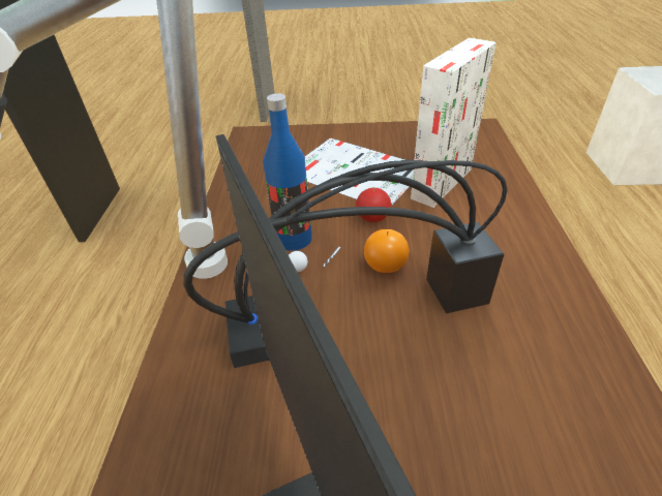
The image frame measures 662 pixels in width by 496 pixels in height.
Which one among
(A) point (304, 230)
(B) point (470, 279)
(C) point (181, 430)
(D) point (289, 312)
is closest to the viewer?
(D) point (289, 312)

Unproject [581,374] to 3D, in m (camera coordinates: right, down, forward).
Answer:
(0.372, 0.188, 0.655)

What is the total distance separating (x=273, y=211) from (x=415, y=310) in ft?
1.048

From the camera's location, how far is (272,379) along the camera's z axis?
0.669 metres

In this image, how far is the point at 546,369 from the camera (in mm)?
664

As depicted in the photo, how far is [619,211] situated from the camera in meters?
1.930

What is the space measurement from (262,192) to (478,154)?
561mm

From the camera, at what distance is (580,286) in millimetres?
785

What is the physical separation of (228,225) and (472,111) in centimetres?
57.4

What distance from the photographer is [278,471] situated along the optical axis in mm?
568

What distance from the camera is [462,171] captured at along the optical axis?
1.036 m

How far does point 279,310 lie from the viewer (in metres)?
0.334

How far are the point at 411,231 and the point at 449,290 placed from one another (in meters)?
0.227

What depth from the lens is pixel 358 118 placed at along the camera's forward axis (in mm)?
2714

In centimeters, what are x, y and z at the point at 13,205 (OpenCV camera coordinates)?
(-154.6, -20.9, 215.5)

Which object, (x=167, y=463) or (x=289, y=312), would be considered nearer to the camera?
(x=289, y=312)

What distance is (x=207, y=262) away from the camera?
2.687 feet

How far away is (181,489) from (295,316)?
1.386 ft

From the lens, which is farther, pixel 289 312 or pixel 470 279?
pixel 470 279

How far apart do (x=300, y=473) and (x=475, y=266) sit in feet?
1.278

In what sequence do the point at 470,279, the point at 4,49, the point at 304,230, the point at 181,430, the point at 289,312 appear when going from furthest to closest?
the point at 304,230
the point at 470,279
the point at 181,430
the point at 4,49
the point at 289,312

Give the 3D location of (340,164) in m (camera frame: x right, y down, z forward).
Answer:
(0.025, -0.212, 1.127)
